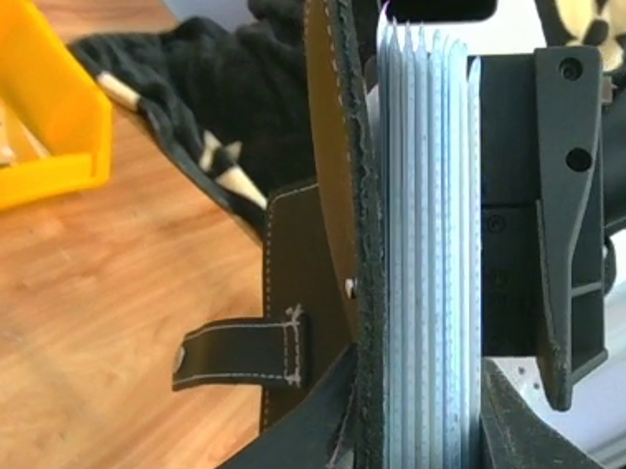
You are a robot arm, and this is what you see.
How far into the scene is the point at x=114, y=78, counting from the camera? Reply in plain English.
The point at x=114, y=78 is at a depth of 73.5 centimeters.

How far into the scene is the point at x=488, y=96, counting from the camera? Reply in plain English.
The point at x=488, y=96 is at a depth of 22.6 centimeters.

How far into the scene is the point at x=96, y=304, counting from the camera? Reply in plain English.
The point at x=96, y=304 is at a depth of 57.9 centimeters.

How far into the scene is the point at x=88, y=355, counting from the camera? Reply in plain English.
The point at x=88, y=355 is at a depth of 54.6 centimeters.

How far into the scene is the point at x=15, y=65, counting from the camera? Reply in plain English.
The point at x=15, y=65 is at a depth of 62.2 centimeters.

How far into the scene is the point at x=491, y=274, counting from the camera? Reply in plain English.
The point at x=491, y=274 is at a depth of 22.4 centimeters.

